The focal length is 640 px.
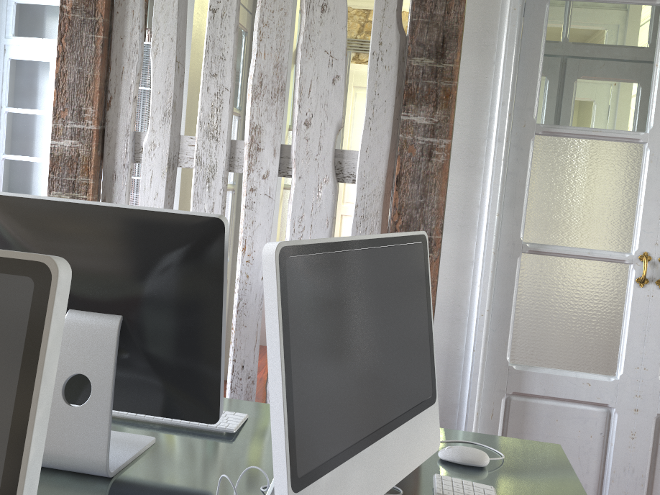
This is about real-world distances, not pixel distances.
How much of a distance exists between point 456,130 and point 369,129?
0.31m

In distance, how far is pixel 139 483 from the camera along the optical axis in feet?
3.82

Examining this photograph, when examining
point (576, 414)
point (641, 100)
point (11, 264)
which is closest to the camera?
point (11, 264)

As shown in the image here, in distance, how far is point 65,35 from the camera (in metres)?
2.30

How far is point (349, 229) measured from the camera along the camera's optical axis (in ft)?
19.0

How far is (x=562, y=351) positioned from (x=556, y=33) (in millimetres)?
1097

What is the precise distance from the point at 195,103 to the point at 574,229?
159 cm

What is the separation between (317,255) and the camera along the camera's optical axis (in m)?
0.91

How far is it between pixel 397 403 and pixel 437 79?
136 centimetres

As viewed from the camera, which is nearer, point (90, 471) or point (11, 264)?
point (11, 264)

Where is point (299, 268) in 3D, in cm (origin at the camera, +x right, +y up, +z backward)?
(-4, -3, -87)

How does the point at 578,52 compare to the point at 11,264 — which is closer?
the point at 11,264

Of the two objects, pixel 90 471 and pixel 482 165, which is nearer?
pixel 90 471

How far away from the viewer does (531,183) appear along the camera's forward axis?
7.19 feet

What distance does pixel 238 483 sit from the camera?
1.16 meters

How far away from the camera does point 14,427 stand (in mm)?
570

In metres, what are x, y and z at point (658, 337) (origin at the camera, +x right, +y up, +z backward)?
(1.12, -0.31, -2.17)

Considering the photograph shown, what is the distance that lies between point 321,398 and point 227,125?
1.58 m

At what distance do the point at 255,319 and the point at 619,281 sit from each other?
1.29 metres

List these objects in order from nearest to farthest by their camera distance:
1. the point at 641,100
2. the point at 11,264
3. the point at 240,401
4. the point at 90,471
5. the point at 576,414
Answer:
1. the point at 11,264
2. the point at 90,471
3. the point at 240,401
4. the point at 641,100
5. the point at 576,414

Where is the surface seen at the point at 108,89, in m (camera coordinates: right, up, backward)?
(-0.82, 0.59, -2.34)

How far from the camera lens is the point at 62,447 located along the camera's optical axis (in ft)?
3.80

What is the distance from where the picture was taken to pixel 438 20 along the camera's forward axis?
2.11 m
